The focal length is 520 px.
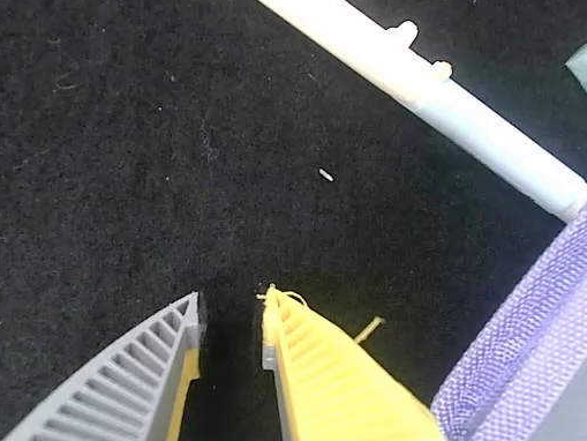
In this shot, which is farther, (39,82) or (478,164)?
(478,164)

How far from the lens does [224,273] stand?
13.1cm

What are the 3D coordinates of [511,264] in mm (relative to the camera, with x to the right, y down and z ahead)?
(59, 12, 147)

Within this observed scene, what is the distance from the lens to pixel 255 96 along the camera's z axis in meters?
0.136

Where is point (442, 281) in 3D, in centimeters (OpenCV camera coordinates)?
(3.9, 1.6, 14.3)

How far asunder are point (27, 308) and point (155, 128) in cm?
5.3

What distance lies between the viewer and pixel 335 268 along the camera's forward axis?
0.137 m

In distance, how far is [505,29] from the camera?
15.1 cm

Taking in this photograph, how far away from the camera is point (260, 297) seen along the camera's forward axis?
0.133 meters

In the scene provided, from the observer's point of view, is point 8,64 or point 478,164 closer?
point 8,64

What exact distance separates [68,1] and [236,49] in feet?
0.141

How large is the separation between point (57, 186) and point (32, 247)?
16mm

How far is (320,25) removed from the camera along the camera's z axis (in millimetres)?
134

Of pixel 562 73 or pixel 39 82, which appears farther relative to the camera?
pixel 562 73

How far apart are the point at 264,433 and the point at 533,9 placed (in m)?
0.137

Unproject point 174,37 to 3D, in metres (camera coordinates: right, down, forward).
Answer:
(-0.030, -0.047, 0.133)

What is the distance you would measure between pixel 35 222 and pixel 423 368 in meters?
0.105

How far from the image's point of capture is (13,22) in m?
0.125

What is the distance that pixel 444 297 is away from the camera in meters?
0.143

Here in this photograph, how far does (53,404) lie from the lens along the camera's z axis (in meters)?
0.083
